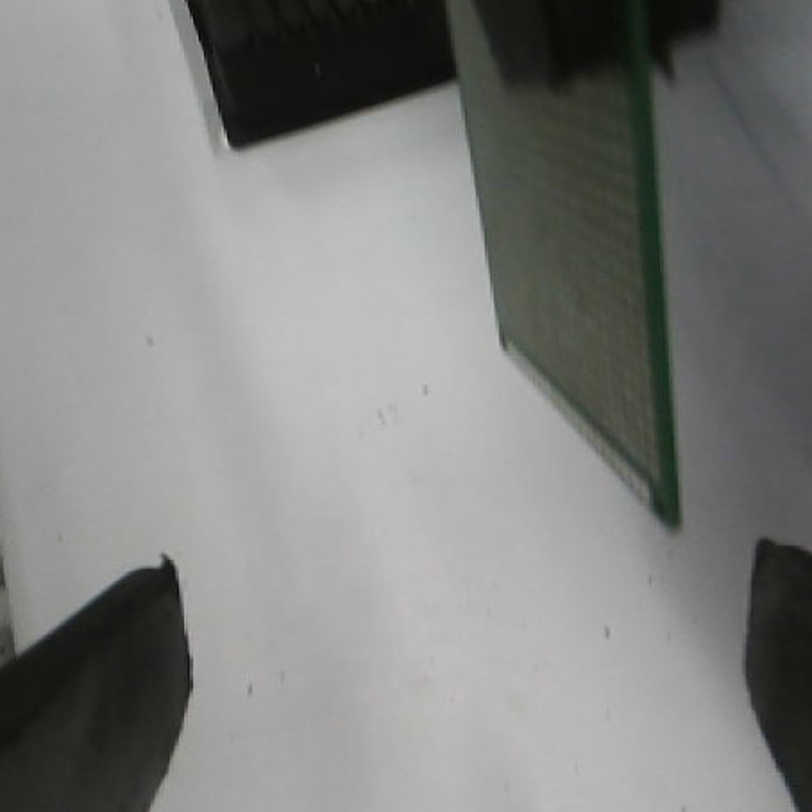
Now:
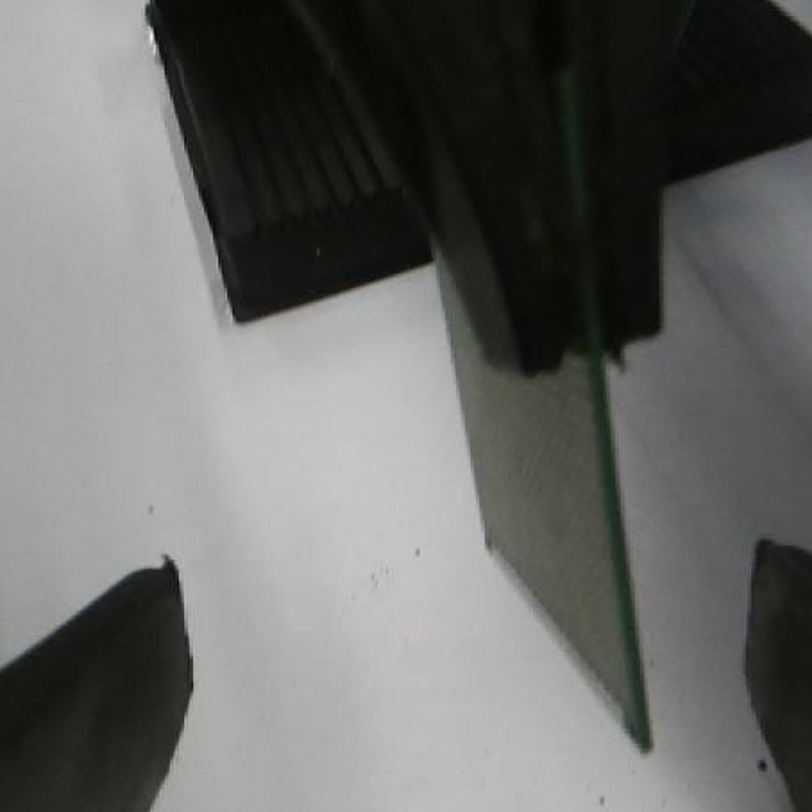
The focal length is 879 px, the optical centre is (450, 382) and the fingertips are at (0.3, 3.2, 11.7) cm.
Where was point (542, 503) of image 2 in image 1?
[567, 269]
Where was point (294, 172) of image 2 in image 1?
out of view
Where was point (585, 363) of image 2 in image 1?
[627, 71]
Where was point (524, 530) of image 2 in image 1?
[545, 310]
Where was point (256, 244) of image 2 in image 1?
[250, 57]
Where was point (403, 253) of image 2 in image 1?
[411, 72]
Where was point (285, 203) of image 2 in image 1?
[280, 9]
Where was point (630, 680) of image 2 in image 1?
[661, 456]
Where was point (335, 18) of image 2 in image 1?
out of view
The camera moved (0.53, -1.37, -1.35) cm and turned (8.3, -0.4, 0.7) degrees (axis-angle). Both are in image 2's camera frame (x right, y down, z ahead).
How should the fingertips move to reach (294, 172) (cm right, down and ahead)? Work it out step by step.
In image 1: out of view, so can't triangulate
Depth ≈ 34.7 cm
Right of the camera = (x - centre x) × depth / focal length = (294 - 450) × 34.7 / 879 = -6.2 cm
Down from the camera = (y - centre y) × depth / focal length = (172 - 382) × 34.7 / 879 = -8.3 cm
Offset = (right, down, depth) - fingertips = (-6.2, -8.3, 34.7) - (0.3, 3.2, 11.7) = (-6.5, -11.5, 23.0) cm
Between the fingers? no
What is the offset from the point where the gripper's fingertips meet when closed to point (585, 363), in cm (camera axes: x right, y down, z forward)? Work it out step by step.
In image 1: (627, 71)
Lens distortion: small
With the camera's turn undone = (627, 71) rotated by (-8.3, 0.4, -0.7) degrees = (623, 206)
Disparity in y = 206 - 363 = -157 px
Pixels from centre = 206 - 382 = -176 px
Depth = (focal length × move down - pixels from centre × move ahead) / disparity = (879 × (-1.37) - (-176) × (-1.35)) / (-157) = (-1204.23 - 237.6) / (-157) = -1441.83 / (-157) = 9.2 cm
Right of the camera = (x - centre x) × depth / focal length = (585 - 450) × 9.2 / 879 = 1.4 cm
Down from the camera = (y - centre y) × depth / focal length = (363 - 382) × 9.2 / 879 = -0.2 cm
Offset = (right, down, depth) - fingertips = (1.4, -0.2, 9.2) - (0.3, 3.2, 11.7) = (1.1, -3.4, -2.5) cm
Between the fingers? no
